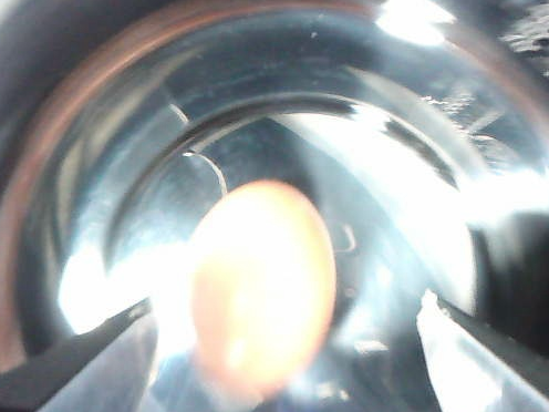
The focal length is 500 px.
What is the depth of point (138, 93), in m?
0.167
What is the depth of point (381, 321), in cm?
18.6
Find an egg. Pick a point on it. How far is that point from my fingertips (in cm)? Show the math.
Where the fingertips would meet: pixel (291, 305), depth ≈ 13.4 cm
Egg: pixel (262, 289), depth ≈ 12.1 cm
Ahead = object depth - fingertip depth = 12.1 - 13.4 = -1.3 cm
Right of the fingertips ≈ -0.7 cm
Down from the fingertips ≈ -0.6 cm
Straight-line distance = sqrt(ahead^2 + right^2 + down^2) = sqrt((-1.3)^2 + (-0.7)^2 + (-0.6)^2) = 1.6 cm
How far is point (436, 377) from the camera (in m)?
0.108
